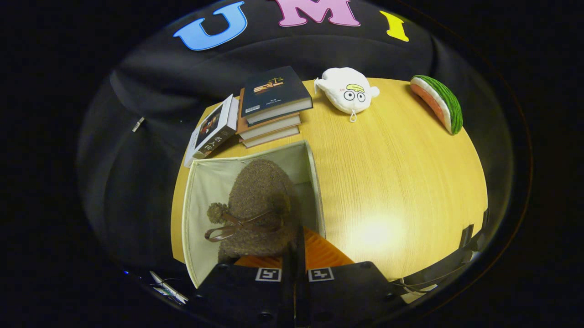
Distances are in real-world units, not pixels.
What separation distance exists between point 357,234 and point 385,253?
8.7 centimetres

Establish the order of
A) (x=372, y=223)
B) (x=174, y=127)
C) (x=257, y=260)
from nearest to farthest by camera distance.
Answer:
1. (x=257, y=260)
2. (x=372, y=223)
3. (x=174, y=127)

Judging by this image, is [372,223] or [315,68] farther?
[315,68]

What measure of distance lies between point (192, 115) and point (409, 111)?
39.91 inches

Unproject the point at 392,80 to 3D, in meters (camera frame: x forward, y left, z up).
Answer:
(0.463, -0.450, 0.481)

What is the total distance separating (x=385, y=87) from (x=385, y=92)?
0.181ft

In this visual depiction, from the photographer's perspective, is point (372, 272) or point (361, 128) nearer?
point (372, 272)

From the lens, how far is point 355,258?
24.1 centimetres

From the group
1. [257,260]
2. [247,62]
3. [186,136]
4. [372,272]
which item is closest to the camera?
[372,272]

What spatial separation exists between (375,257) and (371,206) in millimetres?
130

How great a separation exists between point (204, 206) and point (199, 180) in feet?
0.16

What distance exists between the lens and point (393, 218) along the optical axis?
253 millimetres

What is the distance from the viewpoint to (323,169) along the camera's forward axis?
347mm

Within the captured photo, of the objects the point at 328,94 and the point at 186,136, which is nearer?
the point at 328,94

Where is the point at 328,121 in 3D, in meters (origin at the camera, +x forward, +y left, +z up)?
(0.404, -0.092, 0.160)

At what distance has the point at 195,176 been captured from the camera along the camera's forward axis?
20.2 cm

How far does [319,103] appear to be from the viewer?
44.5 centimetres

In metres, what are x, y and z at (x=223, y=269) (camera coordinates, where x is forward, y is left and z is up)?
(0.060, 0.043, -0.067)

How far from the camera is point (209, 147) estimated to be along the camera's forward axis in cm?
36.4

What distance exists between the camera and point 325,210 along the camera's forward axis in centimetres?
30.5

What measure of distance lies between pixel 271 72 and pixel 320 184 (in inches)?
17.81

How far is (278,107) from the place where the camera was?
304mm

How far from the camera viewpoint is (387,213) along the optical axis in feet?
0.86
